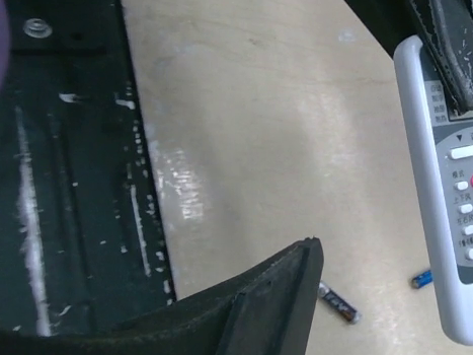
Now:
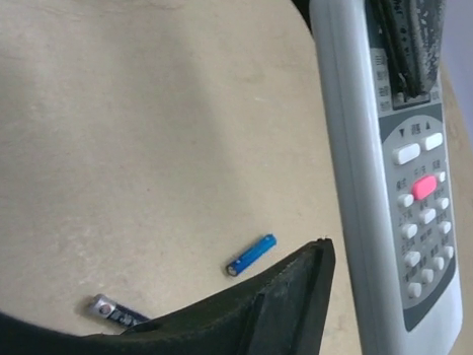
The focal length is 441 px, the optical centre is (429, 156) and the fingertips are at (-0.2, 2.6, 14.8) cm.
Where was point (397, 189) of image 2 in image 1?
[453, 177]
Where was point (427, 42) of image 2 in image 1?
[471, 72]
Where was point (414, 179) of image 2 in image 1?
out of view
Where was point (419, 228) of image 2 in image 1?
out of view
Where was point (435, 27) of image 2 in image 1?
out of view
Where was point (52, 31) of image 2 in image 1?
[311, 105]
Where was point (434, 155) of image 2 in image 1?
out of view
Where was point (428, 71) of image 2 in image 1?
out of view
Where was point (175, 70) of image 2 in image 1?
[385, 126]
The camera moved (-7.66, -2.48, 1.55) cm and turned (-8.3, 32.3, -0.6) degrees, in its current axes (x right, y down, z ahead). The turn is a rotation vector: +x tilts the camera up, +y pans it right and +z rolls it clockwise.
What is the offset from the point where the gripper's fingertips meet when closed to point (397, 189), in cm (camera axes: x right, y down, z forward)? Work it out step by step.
In image 1: (453, 177)
Lens distortion: small
Without the rotation = (453, 177) rotated by (8.3, -32.3, 0.6) degrees = (182, 108)
Parallax in x = 182 - 397 = -215 px
Pixels from centre = 182 - 429 = -247 px
Depth = (focal length · move right - pixels from centre · move ahead) / parallax = (441 · (-7.66) - (-247) · 1.55) / (-215) = (-3378.06 - (-382.85)) / (-215) = -2995.21 / (-215) = 13.9 cm
Right of the camera = (x - centre x) · depth / focal length = (397 - 429) · 13.9 / 441 = -1.0 cm
Down from the camera = (y - centre y) · depth / focal length = (189 - 156) · 13.9 / 441 = 1.0 cm
From the fingertips = (right, down, depth) - fingertips = (-1.0, 1.0, 13.9) - (-0.2, 2.6, 14.8) = (-0.8, -1.6, -0.9) cm
Between the fingers? maybe
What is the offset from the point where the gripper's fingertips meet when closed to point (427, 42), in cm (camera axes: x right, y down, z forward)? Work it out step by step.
In image 1: (471, 72)
Lens distortion: small
Without the rotation = (471, 72) rotated by (8.3, -32.3, 0.6) degrees = (203, -14)
Parallax in x = 203 - 427 = -224 px
Pixels from centre = 203 - 429 = -226 px
Depth = (focal length · move right - pixels from centre · move ahead) / parallax = (441 · (-7.66) - (-226) · 1.55) / (-224) = (-3378.06 - (-350.3)) / (-224) = -3027.76 / (-224) = 13.5 cm
Right of the camera = (x - centre x) · depth / focal length = (427 - 429) · 13.5 / 441 = -0.1 cm
Down from the camera = (y - centre y) · depth / focal length = (42 - 156) · 13.5 / 441 = -3.5 cm
From the fingertips = (right, down, depth) - fingertips = (-0.1, -3.5, 13.5) - (-0.2, 2.6, 14.8) = (0.1, -6.1, -1.3) cm
Between the fingers? no
